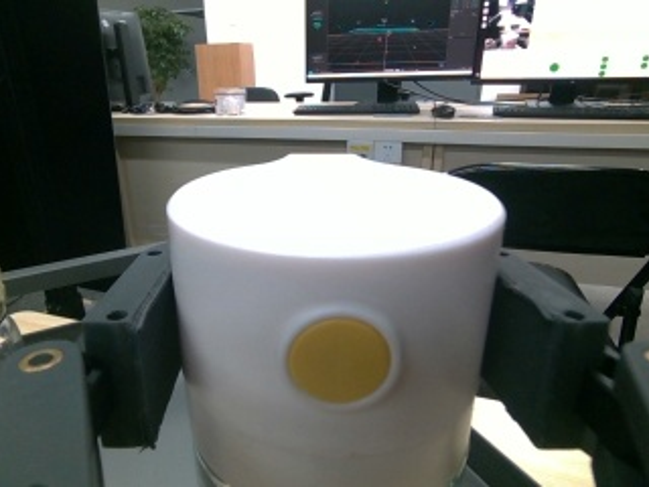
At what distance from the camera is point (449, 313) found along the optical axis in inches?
2.79

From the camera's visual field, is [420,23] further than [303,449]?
Yes

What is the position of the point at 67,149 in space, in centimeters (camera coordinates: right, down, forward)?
(-80.1, -29.5, 129.9)

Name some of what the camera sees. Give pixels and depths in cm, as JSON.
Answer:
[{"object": "upright white cup", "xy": [337, 313], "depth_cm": 6.4}]

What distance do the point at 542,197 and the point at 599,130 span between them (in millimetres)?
672

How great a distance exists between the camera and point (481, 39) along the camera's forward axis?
1.48 m

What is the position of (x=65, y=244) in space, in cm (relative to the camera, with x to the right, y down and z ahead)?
(-87.2, 0.3, 140.3)

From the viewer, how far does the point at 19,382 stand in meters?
0.06

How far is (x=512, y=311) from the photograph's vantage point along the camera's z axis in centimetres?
8.4

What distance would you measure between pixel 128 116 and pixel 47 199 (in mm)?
426

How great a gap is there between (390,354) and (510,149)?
4.593 feet

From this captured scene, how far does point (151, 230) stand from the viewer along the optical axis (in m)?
1.71

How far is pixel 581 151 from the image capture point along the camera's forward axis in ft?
4.24

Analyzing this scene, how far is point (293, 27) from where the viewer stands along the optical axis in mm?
3862

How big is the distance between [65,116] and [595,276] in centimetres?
161.6

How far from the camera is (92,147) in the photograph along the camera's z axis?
1.28 meters

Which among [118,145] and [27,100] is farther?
[118,145]

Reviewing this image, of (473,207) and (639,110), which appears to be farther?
(639,110)
